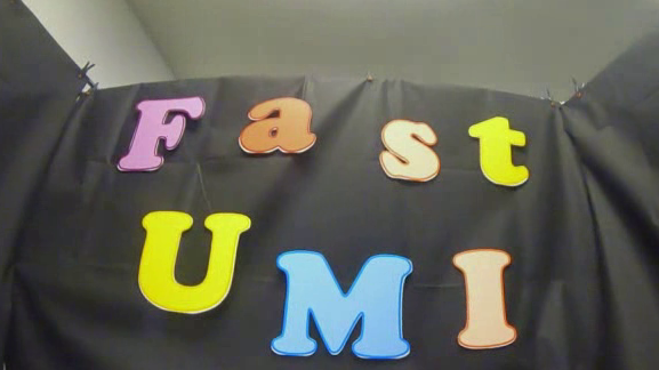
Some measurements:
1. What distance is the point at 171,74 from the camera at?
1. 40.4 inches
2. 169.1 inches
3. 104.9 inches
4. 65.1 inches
3
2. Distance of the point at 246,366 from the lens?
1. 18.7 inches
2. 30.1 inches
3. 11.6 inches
2
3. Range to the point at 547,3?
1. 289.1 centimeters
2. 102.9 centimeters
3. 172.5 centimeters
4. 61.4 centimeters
3
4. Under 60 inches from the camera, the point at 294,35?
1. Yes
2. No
2
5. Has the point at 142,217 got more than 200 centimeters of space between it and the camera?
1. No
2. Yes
1
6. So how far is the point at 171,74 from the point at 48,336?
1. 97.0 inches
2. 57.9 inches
1
